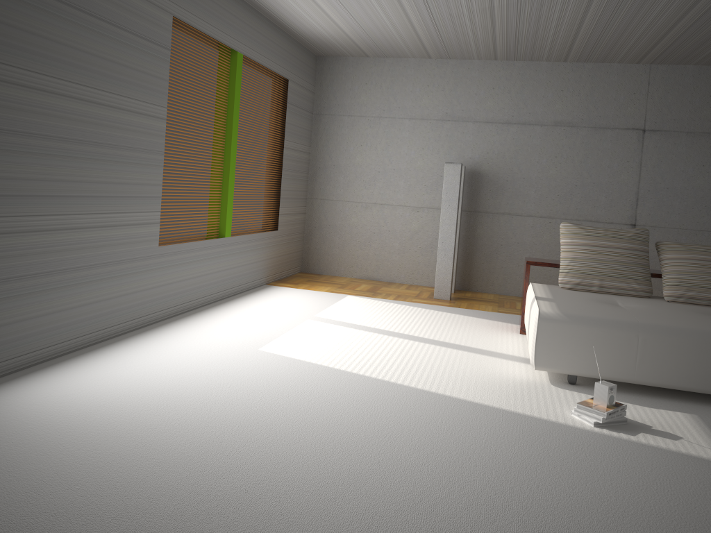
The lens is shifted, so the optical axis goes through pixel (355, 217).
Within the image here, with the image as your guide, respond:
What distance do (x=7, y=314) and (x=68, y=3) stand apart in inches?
77.7

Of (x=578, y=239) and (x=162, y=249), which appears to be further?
(x=578, y=239)

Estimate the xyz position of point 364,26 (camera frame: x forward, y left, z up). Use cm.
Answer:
(702, -11, 219)

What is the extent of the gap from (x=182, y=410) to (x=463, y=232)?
5.67 meters

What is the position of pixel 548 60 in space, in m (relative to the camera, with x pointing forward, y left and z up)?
(7.99, -2.52, 2.05)

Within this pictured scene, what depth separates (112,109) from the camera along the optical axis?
445 cm

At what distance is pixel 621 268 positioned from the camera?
5.45 metres

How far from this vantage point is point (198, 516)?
232 cm

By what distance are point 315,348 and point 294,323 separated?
2.77ft

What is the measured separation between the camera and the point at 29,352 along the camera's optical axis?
3.85 meters

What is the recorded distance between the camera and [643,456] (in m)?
3.22

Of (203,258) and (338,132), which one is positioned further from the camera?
(338,132)

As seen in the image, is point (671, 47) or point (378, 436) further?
point (671, 47)

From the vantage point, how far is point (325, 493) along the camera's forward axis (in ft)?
8.43

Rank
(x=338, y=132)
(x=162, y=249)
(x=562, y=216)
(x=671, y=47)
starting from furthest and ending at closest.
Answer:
1. (x=338, y=132)
2. (x=562, y=216)
3. (x=671, y=47)
4. (x=162, y=249)

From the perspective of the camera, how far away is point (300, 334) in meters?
5.27

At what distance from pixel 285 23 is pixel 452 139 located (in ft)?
9.06

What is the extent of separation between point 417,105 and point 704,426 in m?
5.68

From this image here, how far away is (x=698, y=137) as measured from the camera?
769 centimetres

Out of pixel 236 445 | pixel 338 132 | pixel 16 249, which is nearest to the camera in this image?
pixel 236 445

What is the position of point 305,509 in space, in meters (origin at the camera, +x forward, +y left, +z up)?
(2.43, 0.20, -1.16)

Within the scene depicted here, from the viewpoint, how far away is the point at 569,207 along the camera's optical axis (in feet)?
26.5

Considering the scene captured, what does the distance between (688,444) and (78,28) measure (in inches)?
177
